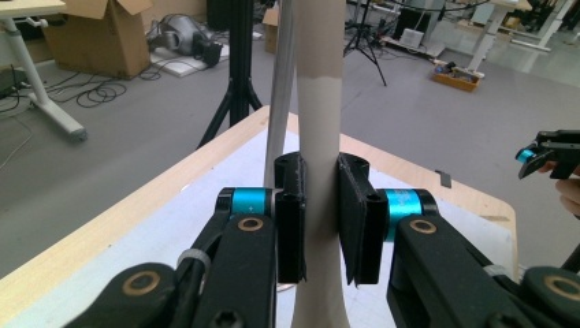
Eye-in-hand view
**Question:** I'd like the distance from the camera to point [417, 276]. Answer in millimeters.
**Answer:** About 60 mm from the camera.

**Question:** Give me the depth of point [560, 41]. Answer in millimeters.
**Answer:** Estimated at 4246 mm.

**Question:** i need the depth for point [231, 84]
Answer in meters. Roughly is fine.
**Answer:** Point [231, 84] sits about 1.44 m away.

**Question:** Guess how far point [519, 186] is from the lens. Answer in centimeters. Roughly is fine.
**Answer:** Looks like 167 cm.

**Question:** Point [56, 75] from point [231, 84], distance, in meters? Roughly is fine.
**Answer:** Around 1.37 m, point to point.

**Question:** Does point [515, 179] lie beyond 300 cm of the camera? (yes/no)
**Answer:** No

